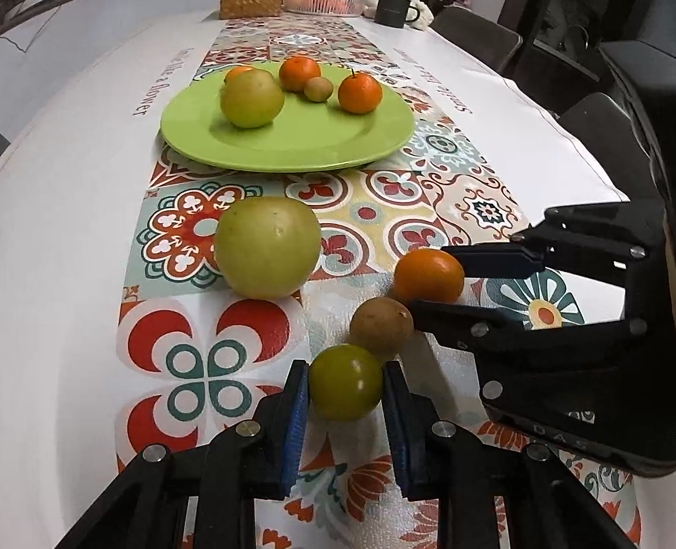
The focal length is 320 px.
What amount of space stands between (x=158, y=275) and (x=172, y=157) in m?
0.114

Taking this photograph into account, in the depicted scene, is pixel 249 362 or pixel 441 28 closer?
pixel 249 362

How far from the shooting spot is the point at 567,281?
193 mm

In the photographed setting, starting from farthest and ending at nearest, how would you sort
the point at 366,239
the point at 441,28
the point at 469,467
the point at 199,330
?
the point at 441,28 > the point at 366,239 > the point at 199,330 > the point at 469,467

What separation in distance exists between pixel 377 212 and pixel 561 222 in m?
0.113

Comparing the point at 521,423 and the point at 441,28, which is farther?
the point at 441,28

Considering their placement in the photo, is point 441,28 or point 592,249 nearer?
point 592,249

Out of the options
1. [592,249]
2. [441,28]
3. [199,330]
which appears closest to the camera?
[592,249]

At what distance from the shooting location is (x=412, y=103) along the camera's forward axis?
31.4 centimetres

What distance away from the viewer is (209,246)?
167 millimetres

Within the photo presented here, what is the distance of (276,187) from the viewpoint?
0.201m

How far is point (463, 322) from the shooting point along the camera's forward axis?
12.1 cm

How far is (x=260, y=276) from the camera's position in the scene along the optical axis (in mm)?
127

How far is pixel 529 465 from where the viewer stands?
5.7 centimetres

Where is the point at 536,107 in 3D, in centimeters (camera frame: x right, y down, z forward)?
(35.9, -31.3, 43.9)

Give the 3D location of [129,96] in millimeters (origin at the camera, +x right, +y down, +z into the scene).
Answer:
(-257, -222, 281)

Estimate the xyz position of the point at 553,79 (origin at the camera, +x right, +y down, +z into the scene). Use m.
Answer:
(1.478, -1.390, 1.507)

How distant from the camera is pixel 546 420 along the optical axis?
71 mm

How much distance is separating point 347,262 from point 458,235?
3.21 inches

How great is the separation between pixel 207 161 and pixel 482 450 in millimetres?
201

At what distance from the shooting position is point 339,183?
0.210 metres

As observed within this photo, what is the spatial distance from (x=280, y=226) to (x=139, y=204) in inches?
5.00
